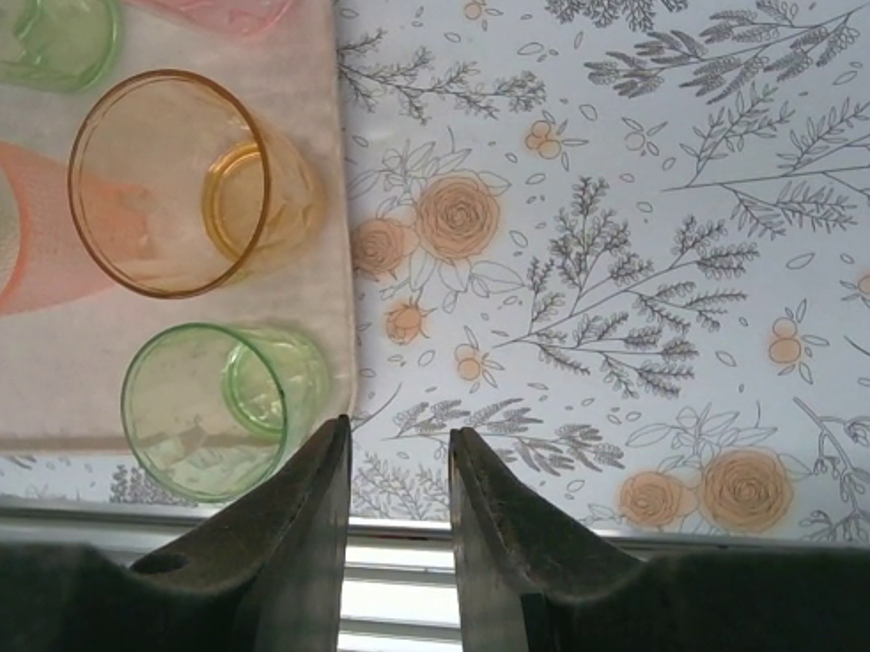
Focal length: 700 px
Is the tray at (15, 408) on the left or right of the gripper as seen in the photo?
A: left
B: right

A

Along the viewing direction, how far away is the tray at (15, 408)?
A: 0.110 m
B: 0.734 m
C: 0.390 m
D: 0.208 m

C

